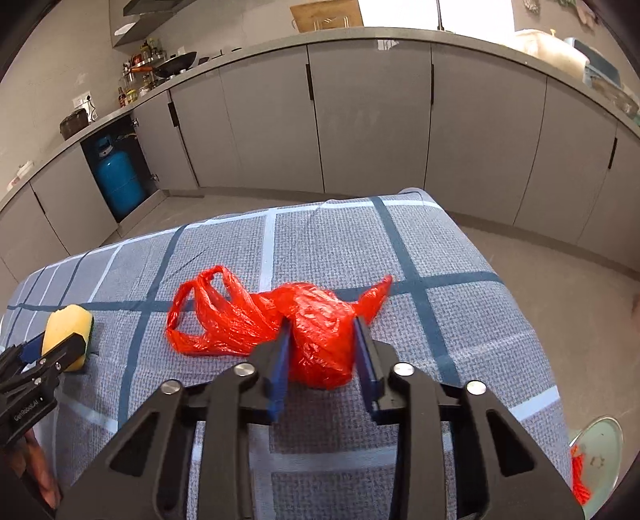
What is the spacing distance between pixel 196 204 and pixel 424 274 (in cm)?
152.6

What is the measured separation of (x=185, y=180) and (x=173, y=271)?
1.437m

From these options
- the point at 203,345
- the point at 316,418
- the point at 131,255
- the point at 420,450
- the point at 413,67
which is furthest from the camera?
the point at 413,67

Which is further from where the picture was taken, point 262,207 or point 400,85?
point 262,207

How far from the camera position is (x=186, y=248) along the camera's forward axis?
21.3cm

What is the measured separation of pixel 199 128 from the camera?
102.0 cm

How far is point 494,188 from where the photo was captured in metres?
0.740

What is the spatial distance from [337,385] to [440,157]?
896 mm

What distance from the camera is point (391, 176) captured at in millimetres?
899

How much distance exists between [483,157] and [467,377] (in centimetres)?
87.8

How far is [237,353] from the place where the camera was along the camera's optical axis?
128mm

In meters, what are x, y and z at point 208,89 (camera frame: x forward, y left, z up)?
(0.844, 0.516, 0.800)

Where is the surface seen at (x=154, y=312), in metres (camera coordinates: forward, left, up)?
(0.164, 0.134, -0.040)

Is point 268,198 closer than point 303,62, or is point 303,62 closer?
point 303,62

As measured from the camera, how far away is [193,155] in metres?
1.165

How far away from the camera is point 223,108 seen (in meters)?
0.904

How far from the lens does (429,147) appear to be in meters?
0.752

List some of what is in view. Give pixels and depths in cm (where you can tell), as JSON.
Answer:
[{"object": "red plastic bag", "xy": [272, 320], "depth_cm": 12.0}, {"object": "pale green round bin", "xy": [600, 456]}, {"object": "blue gas bottle", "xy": [118, 182], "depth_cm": 118.2}]
